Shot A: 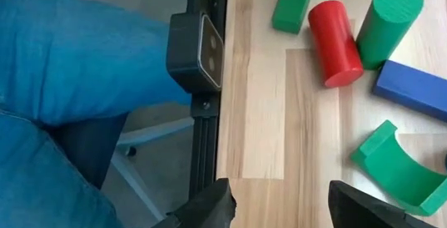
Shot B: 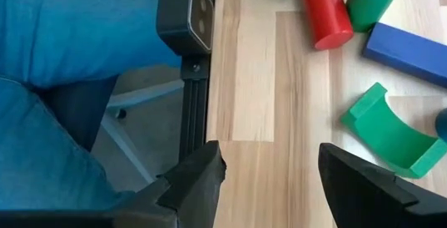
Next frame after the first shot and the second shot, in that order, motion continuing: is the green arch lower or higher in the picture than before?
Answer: higher
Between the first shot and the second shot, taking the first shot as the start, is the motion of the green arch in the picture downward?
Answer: no
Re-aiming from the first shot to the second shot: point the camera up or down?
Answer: down
